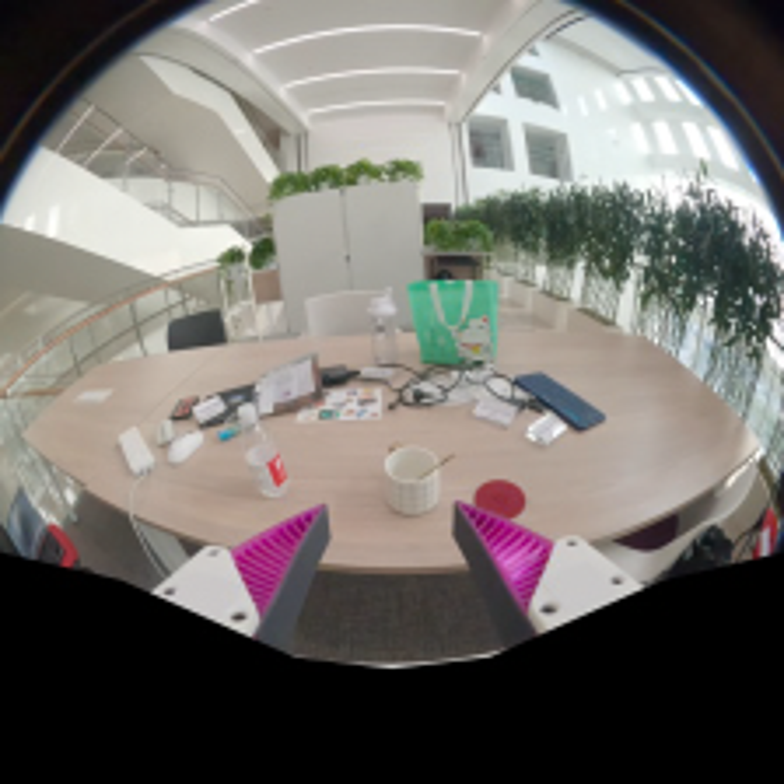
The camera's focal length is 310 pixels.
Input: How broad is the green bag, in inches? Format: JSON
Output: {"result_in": 9.5}
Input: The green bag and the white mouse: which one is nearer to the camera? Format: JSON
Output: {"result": "white mouse"}
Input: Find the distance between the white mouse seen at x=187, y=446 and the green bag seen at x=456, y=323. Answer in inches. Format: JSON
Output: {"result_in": 31.5}
